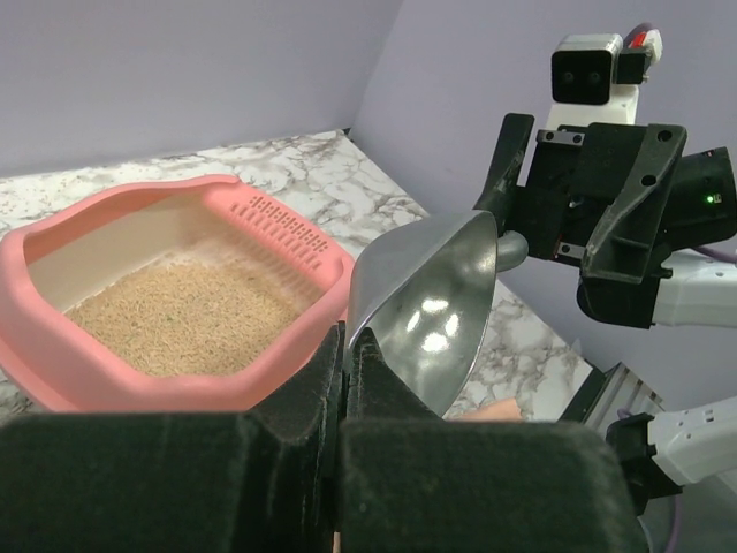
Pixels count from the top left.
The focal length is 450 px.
Seen from the camera, which is farther off, pixel (613, 40) or pixel (222, 251)?
The farther one is pixel (222, 251).
Does pixel (325, 366) appear closer to the camera than pixel (286, 108) in this picture? (yes/no)
yes
Compute the depth of pixel (337, 153) in camera coordinates.
93.3 cm from the camera.
Is the camera more than 120 cm away from pixel (61, 36)? (yes/no)
no
Depth to pixel (235, 392), please.
Pixel (235, 392) sits about 35.4 cm away.
If I drew a straight line from pixel (222, 251) to pixel (325, 366), how long would it be?
Straight line: 56.7 cm.
